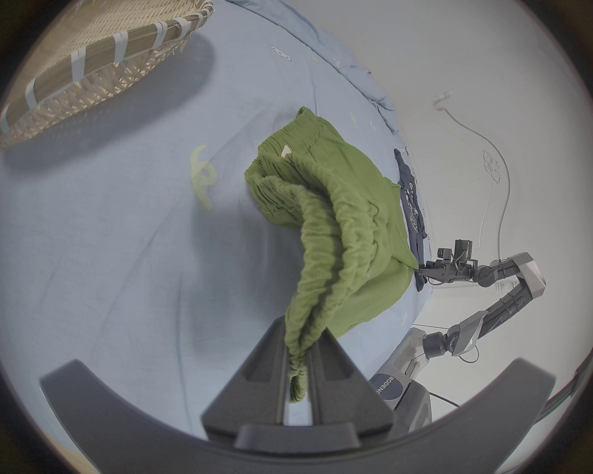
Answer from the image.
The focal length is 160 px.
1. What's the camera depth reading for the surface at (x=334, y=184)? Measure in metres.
roughly 0.083 m
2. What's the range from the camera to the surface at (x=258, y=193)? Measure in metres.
roughly 0.127 m
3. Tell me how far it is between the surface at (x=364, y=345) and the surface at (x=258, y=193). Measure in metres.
roughly 0.267 m
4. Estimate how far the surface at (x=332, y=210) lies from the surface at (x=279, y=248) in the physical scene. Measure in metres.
roughly 0.075 m
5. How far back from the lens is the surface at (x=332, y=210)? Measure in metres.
roughly 0.083 m
